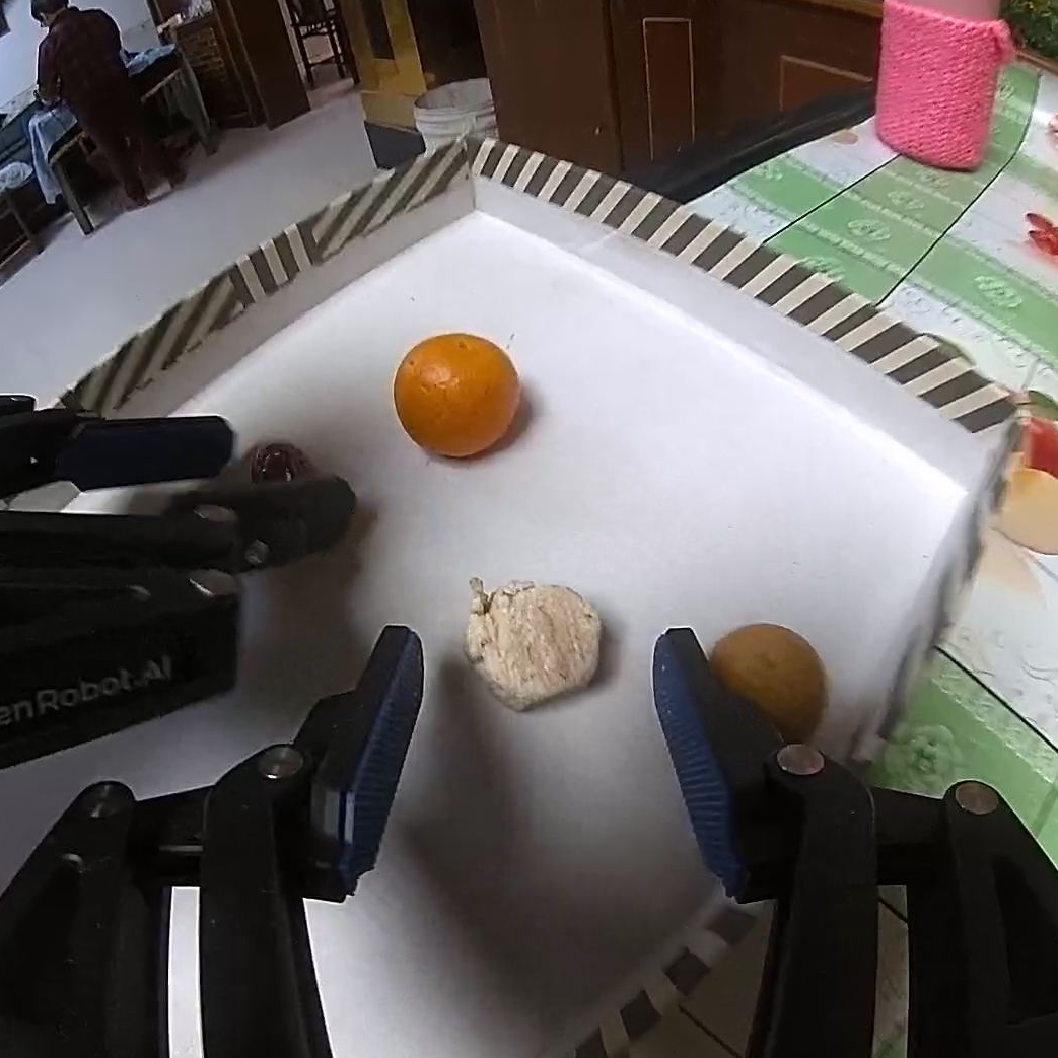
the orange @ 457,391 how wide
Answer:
Edge to edge, the orange @ 457,391 spans 3.3 cm.
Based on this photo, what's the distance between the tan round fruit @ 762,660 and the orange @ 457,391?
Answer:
Taking depth into account, the tan round fruit @ 762,660 and the orange @ 457,391 are 9.7 cm apart.
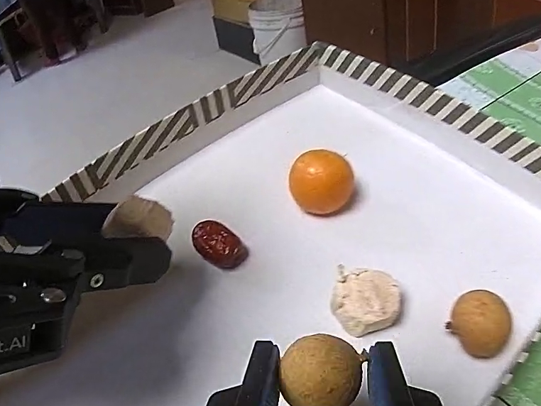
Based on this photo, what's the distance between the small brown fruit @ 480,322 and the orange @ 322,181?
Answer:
Taking depth into account, the small brown fruit @ 480,322 and the orange @ 322,181 are 10.3 cm apart.
